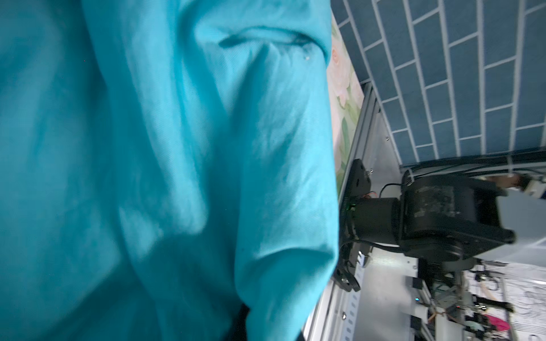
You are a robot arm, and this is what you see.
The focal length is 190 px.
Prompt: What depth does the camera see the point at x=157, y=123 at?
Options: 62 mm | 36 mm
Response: 62 mm

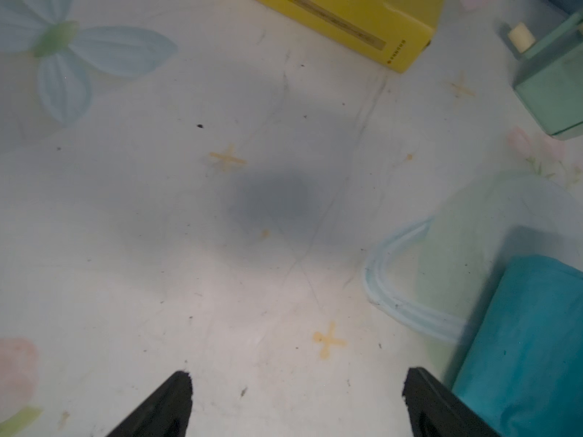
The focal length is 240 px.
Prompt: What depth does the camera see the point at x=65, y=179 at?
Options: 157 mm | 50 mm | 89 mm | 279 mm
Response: 157 mm

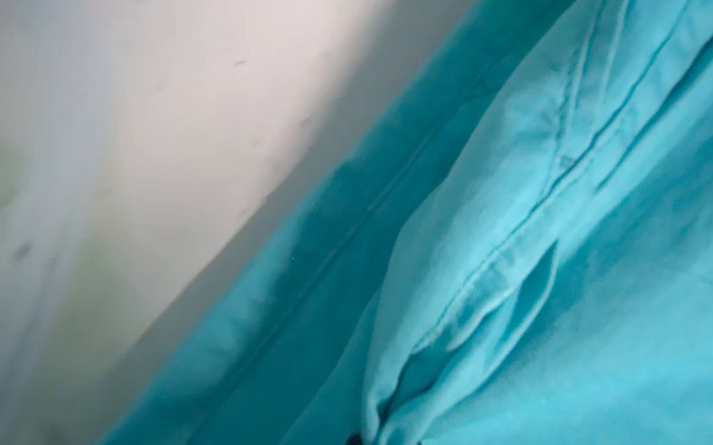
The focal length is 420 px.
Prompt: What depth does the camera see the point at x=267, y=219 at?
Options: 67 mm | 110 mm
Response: 110 mm

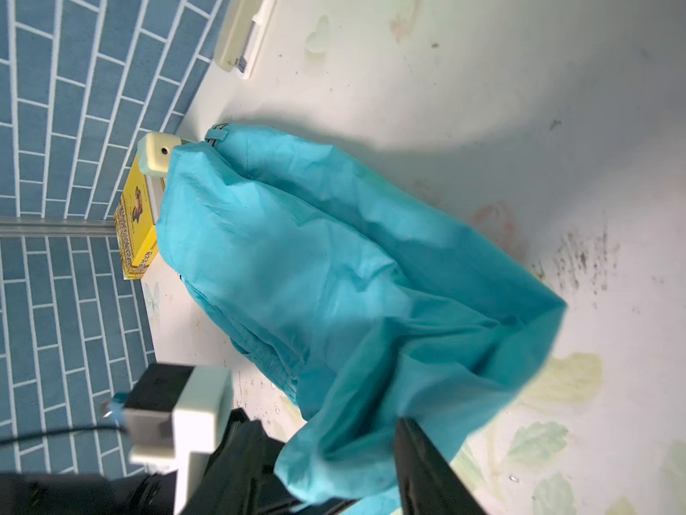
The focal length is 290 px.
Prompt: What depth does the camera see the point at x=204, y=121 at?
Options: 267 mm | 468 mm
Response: 468 mm

